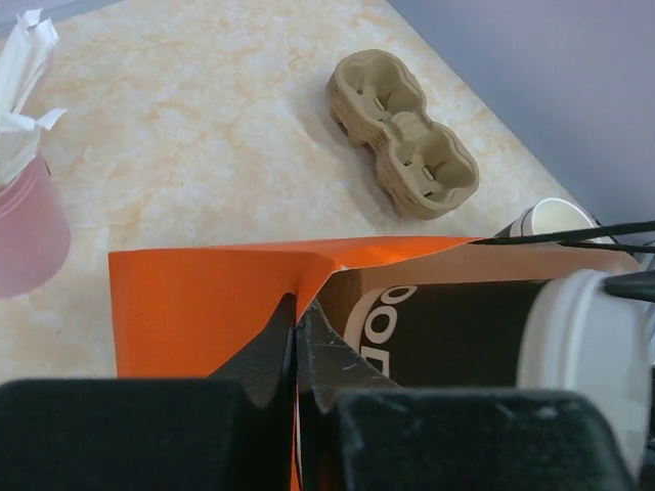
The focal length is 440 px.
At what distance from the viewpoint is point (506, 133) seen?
0.691 meters

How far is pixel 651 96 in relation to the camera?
609mm

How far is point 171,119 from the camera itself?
1.602 ft

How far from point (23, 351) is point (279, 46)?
47.0 cm

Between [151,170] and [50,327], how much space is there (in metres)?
0.185

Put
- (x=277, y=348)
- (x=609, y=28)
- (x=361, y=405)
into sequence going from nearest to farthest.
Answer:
(x=361, y=405), (x=277, y=348), (x=609, y=28)

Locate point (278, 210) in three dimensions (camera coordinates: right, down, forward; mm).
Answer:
(-56, -40, 496)

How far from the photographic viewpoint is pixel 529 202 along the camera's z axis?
0.652 metres

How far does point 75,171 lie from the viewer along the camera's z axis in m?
0.427

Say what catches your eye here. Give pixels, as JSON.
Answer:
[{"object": "orange bag", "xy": [200, 307]}]

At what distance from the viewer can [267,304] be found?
0.499ft

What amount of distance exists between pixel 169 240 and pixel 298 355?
377mm

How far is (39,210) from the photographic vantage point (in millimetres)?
302

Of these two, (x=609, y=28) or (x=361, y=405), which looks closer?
(x=361, y=405)

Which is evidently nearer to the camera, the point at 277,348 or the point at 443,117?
the point at 277,348

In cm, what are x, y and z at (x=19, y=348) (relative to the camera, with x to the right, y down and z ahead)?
(-26.0, 8.7, 35.3)

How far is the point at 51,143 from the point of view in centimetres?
42.8

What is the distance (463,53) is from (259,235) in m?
0.503
